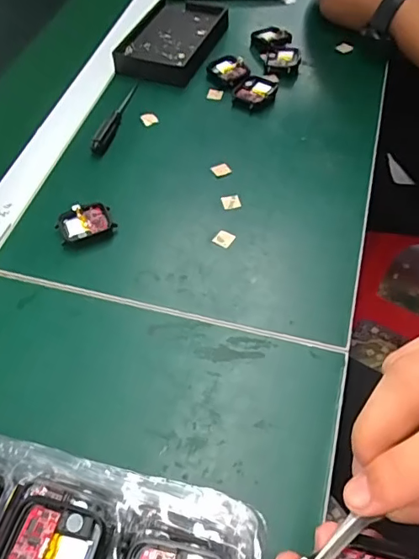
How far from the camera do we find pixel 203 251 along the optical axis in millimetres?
401

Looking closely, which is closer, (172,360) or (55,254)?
(172,360)

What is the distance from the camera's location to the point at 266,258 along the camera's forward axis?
0.395 m

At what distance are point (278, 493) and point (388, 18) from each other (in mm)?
482

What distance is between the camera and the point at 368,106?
512mm

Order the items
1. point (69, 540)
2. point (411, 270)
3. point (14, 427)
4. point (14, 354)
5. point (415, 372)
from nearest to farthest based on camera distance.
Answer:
point (415, 372)
point (69, 540)
point (14, 427)
point (14, 354)
point (411, 270)

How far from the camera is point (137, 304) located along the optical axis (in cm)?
37.0

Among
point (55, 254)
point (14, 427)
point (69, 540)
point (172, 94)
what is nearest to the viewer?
point (69, 540)

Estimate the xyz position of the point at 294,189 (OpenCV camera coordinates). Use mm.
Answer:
(78, -82, 444)

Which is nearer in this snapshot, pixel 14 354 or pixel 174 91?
pixel 14 354

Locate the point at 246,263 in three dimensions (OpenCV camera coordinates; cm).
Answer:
(3.0, -1.3, 39.0)

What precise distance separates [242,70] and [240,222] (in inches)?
8.43

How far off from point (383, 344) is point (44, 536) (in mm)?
1114

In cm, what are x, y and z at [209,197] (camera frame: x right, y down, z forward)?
(0.0, -7.4, 43.8)

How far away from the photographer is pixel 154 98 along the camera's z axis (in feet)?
1.705

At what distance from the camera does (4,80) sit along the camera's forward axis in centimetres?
139.7

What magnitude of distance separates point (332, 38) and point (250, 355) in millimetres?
434

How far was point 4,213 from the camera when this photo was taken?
430mm

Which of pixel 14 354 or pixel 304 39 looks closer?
pixel 14 354

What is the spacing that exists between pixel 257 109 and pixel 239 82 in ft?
0.147

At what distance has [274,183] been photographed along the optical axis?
448mm

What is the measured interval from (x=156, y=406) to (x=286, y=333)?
0.109m

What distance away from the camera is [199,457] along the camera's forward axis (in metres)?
0.299
